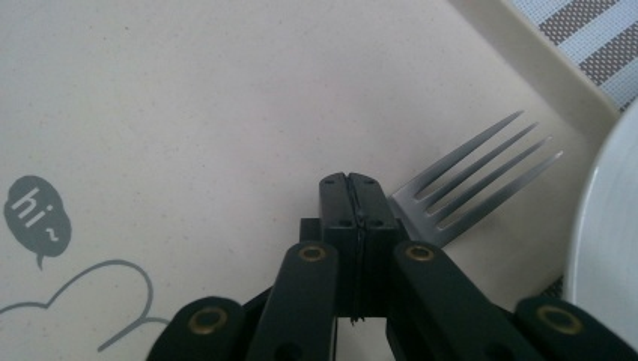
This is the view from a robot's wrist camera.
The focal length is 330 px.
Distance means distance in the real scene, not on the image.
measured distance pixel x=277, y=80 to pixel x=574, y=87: 0.108 m
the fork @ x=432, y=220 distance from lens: 0.113 m
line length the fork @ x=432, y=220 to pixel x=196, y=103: 0.098 m
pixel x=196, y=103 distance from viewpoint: 0.126 m
